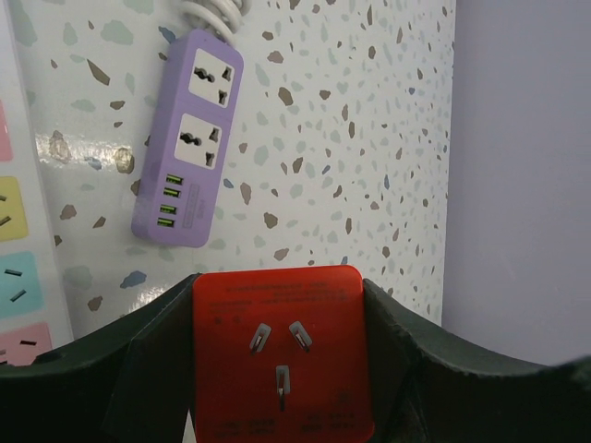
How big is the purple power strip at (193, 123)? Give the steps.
True size ≈ 15.8 cm
Edges: (167, 244), (212, 35)
Size in the image = √((212 - 167)² + (244 - 35)²) = 214 px
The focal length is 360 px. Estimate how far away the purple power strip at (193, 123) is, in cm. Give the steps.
Depth = focal length · true size / size in the image = 360 · 15.8 / 214 = 26.6 cm
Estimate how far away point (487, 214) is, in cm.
64.5
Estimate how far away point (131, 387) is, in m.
0.082
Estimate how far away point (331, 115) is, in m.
0.421
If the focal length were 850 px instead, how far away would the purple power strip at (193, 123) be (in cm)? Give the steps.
Depth = focal length · true size / size in the image = 850 · 15.8 / 214 = 62.8 cm
